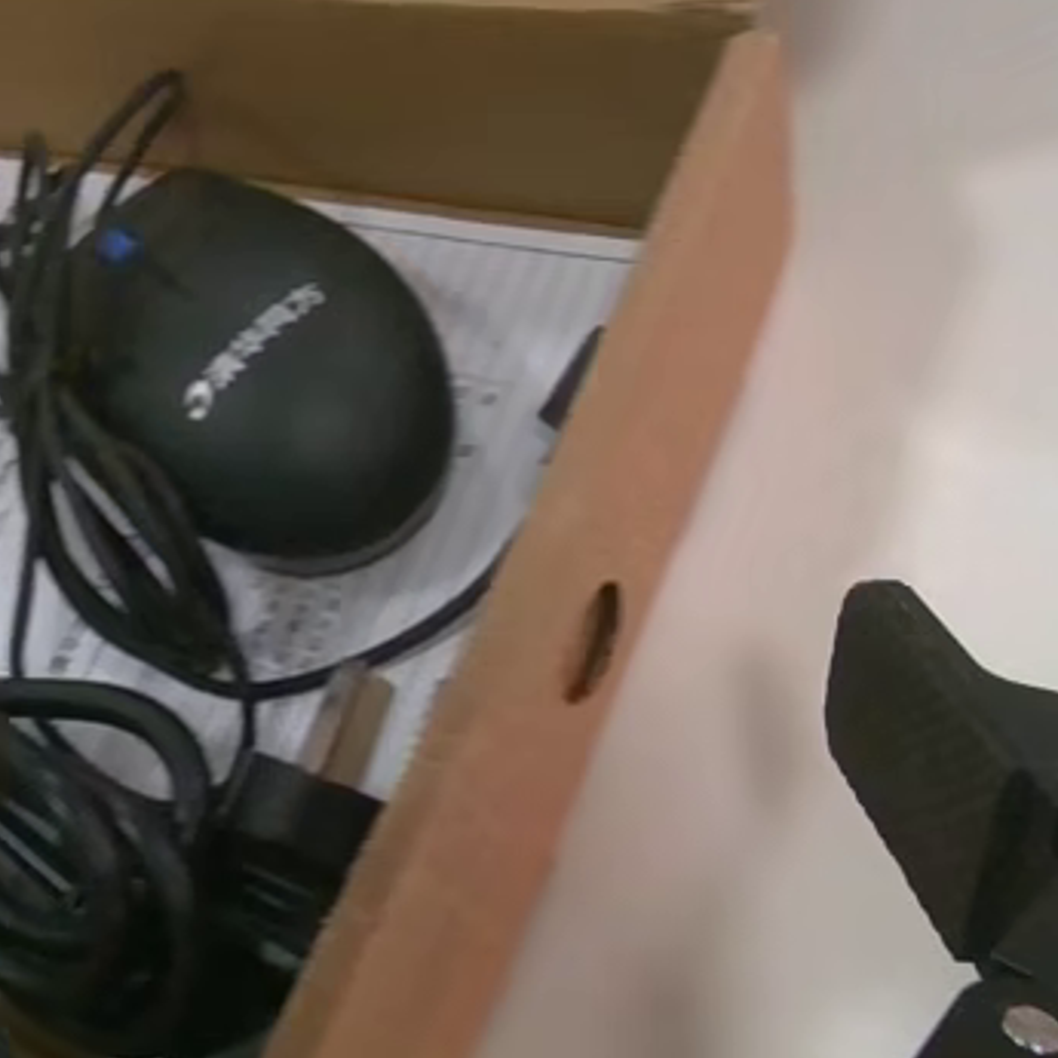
Query: Does the black mouse have to shift right or left so it's in the horizontal middle of the photo?
Result: right
Query: Does the black mouse measure less than 0.02 metres in width? (yes/no)
Result: no
